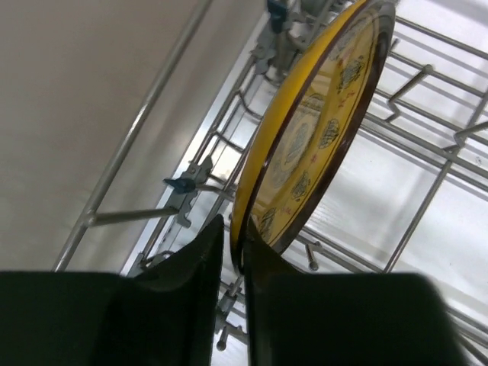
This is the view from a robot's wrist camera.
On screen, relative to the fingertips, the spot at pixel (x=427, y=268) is lower.
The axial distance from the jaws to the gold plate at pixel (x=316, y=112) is 5 cm.
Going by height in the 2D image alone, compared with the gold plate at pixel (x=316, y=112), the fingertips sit lower.
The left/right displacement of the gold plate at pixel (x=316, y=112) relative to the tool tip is 5 cm right.
